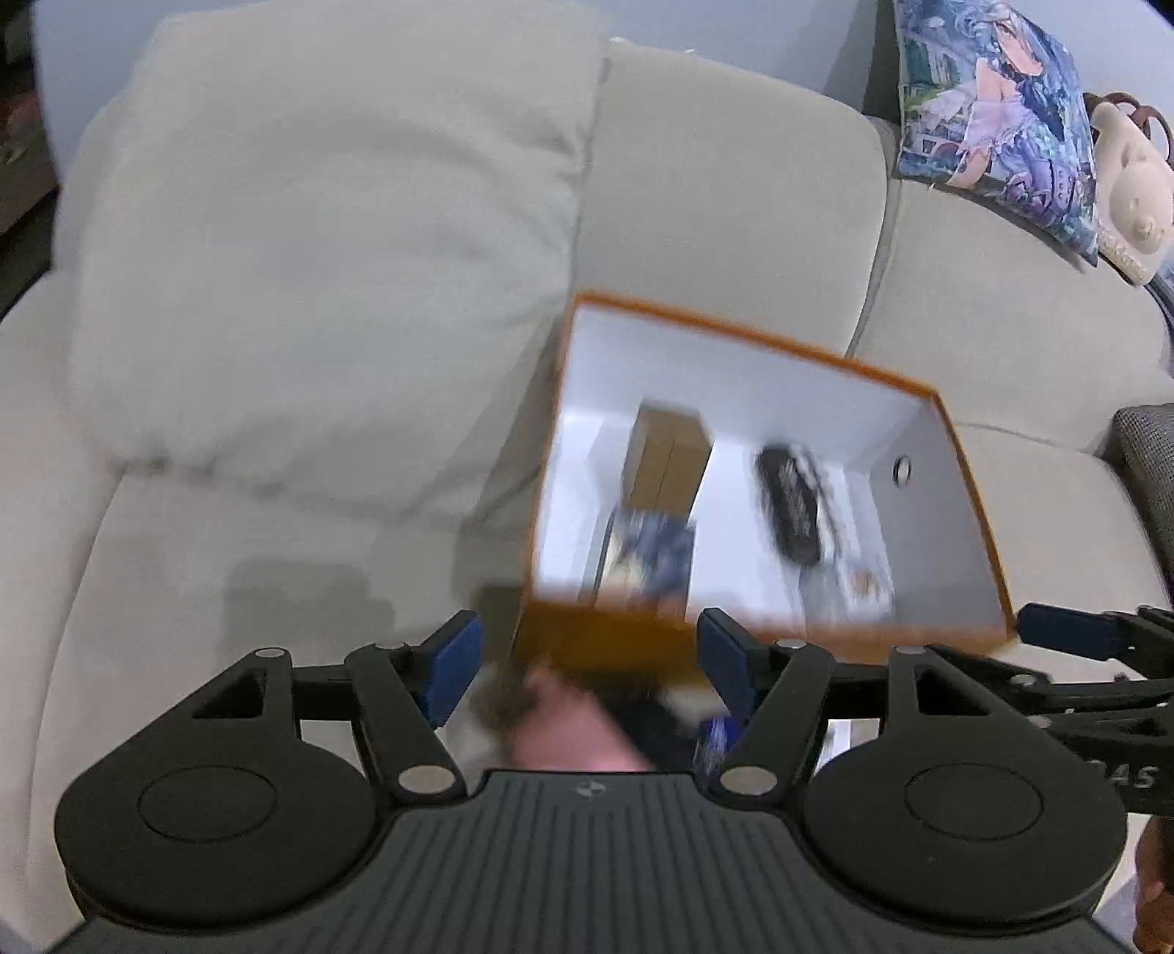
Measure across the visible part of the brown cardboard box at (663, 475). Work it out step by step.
Actual size: about 6.5 cm
Endpoints: (655, 511), (678, 411)
Apparent size = sqrt((678 - 655)^2 + (511 - 411)^2) = 103 px
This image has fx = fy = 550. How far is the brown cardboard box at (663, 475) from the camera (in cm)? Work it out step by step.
Depth = focal length * actual size / apparent size = 550 * 6.5 / 103 = 34.7 cm
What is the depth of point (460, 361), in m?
0.309
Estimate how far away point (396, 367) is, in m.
0.297
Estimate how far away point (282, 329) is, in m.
0.278
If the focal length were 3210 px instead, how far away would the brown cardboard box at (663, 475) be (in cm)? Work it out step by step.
Depth = focal length * actual size / apparent size = 3210 * 6.5 / 103 = 202.6 cm
